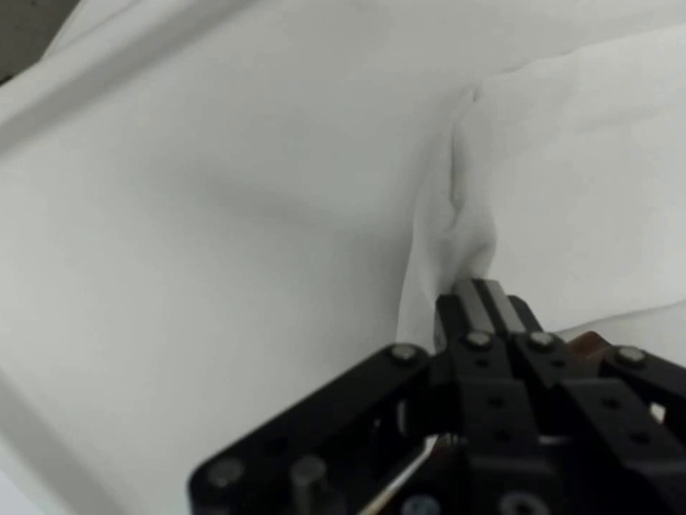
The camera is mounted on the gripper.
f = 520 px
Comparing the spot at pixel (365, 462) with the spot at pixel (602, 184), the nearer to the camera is the spot at pixel (365, 462).
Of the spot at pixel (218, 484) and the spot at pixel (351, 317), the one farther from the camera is the spot at pixel (351, 317).
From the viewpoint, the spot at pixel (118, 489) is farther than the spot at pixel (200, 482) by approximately 23.3 centimeters.
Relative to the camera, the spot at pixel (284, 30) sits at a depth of 24.8 centimeters.
